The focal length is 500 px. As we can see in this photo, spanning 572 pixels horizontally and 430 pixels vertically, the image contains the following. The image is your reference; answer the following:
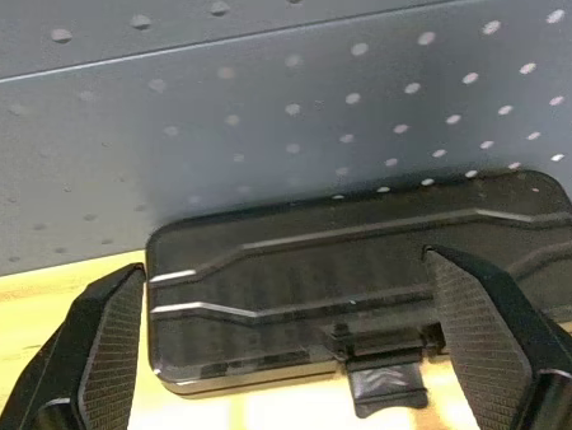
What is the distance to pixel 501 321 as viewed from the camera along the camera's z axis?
95 millimetres

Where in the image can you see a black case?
(366, 275)

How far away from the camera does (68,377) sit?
0.238 feet

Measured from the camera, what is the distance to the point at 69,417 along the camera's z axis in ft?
0.227

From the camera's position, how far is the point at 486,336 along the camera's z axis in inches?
3.96

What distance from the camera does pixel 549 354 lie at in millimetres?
87

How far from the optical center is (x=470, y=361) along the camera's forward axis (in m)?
0.108
